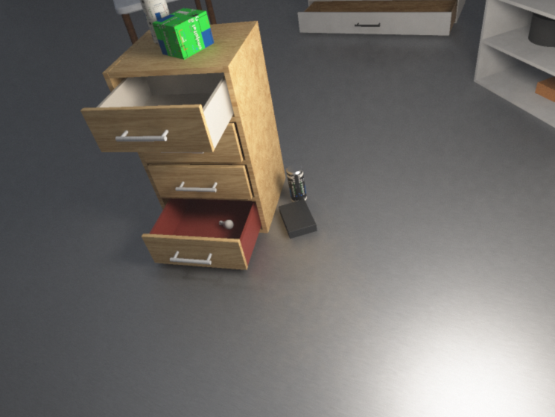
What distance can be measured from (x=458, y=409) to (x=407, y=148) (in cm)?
93.7

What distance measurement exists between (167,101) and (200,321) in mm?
618

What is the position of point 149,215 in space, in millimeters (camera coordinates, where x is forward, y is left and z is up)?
(1548, 454, -24)

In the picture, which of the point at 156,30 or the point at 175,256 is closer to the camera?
the point at 156,30

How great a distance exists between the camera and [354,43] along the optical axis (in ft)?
7.728

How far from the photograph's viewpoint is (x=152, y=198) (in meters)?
1.619

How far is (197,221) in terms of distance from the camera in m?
1.458

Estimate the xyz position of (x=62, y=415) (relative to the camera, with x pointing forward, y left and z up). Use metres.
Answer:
(1.044, 0.514, -0.492)

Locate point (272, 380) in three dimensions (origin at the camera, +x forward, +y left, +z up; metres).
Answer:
(1.028, 0.012, -0.403)

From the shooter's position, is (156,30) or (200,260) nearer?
(156,30)

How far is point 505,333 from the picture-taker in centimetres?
102.7

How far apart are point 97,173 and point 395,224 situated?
1215mm

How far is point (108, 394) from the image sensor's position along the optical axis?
3.498ft

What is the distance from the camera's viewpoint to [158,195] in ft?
4.533

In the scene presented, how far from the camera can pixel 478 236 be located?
125.1 centimetres

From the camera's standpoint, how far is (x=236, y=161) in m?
1.199

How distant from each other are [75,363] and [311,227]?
0.749m

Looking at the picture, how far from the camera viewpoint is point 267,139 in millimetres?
1351

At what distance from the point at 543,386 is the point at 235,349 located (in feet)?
2.263

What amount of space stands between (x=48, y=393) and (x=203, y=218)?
0.651 meters
